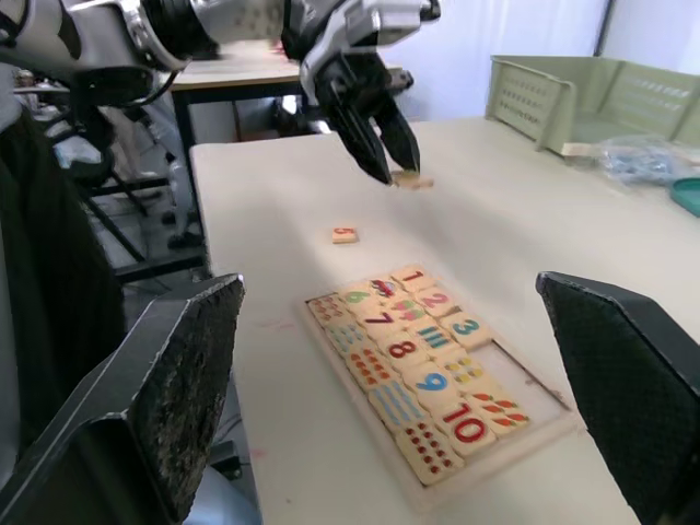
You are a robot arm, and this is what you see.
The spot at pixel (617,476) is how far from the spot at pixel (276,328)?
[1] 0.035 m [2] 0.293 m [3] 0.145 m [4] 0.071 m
2

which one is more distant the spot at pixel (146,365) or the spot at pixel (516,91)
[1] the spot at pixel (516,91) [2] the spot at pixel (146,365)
1

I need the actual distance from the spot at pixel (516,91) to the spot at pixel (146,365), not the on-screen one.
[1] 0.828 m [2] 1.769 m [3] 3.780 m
1

